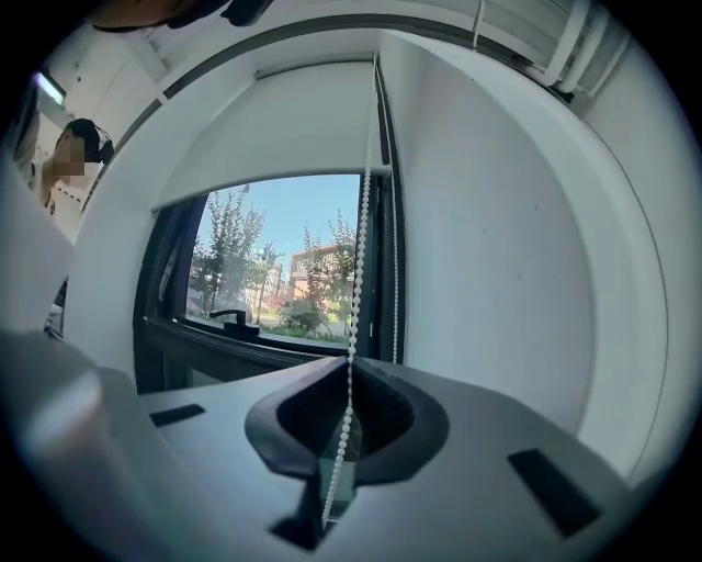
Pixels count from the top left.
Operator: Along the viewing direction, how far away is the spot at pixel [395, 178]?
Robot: 294 millimeters
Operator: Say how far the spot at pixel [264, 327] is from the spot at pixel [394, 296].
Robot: 355 millimeters
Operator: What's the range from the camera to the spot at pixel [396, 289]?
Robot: 250 millimeters
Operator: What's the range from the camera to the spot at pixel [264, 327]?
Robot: 408 millimeters
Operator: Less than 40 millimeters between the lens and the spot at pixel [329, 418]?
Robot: no
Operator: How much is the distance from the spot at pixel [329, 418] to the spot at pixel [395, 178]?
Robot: 367 millimeters
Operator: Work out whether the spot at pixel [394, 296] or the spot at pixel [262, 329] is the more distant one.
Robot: the spot at pixel [262, 329]
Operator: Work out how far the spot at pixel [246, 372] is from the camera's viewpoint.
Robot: 279 millimeters
